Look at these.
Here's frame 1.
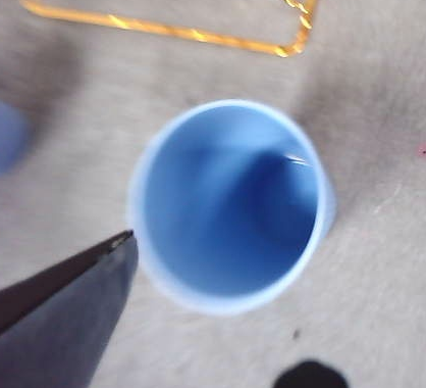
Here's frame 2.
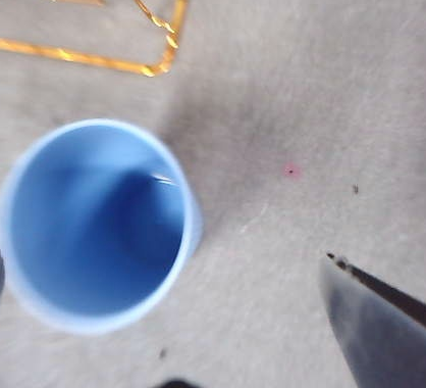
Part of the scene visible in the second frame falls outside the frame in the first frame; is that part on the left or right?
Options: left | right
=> right
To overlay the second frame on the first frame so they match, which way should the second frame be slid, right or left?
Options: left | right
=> right
